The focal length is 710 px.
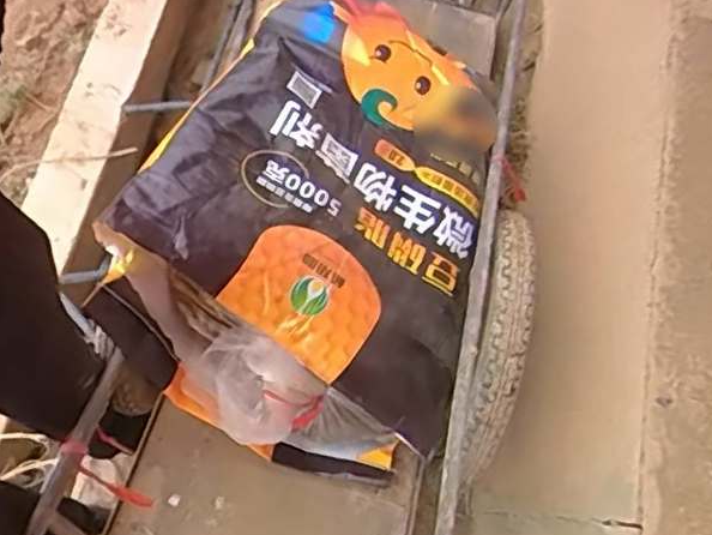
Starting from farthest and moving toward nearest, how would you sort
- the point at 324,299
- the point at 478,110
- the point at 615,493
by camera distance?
1. the point at 478,110
2. the point at 615,493
3. the point at 324,299

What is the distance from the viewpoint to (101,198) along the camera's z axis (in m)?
1.449

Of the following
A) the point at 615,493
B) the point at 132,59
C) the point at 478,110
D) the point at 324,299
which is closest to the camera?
the point at 324,299

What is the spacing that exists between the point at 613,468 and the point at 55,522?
0.697 m

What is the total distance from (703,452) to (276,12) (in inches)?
33.89

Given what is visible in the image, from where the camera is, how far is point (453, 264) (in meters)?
0.961

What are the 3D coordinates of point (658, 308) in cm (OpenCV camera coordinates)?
(42.7, 5.8, 98.4)

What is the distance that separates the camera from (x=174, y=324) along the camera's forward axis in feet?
2.956

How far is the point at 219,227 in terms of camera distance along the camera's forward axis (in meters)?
0.812

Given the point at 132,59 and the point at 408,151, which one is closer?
the point at 408,151

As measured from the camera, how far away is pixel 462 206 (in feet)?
3.286

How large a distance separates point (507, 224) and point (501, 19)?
2.375 ft

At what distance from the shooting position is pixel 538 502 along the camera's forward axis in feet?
3.555

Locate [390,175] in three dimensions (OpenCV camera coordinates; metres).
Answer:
(0.048, -0.129, 0.987)

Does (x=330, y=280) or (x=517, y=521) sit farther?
(x=517, y=521)

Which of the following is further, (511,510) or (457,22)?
(457,22)

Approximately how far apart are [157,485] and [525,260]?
571 mm

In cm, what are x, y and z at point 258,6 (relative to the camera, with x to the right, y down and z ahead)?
(-22.3, -59.7, 160.9)

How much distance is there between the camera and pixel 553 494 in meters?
1.068

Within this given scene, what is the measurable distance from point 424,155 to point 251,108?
0.838 ft

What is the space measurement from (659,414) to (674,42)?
60.5 cm

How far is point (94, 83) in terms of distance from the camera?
1.504 meters

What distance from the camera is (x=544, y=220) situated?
1658mm
